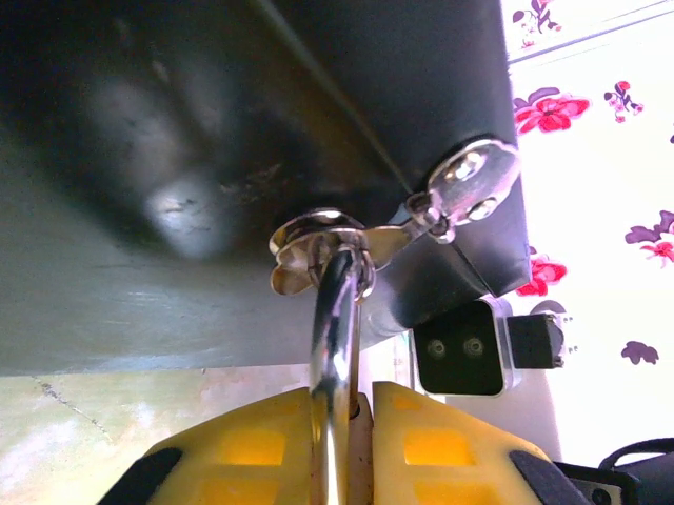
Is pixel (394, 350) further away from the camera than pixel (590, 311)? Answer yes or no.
No.

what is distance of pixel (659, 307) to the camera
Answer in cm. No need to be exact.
I'd say 57 centimeters.

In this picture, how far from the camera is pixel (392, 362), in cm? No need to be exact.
I'd say 41 centimeters.

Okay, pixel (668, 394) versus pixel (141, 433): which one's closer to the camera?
The nearer one is pixel (141, 433).

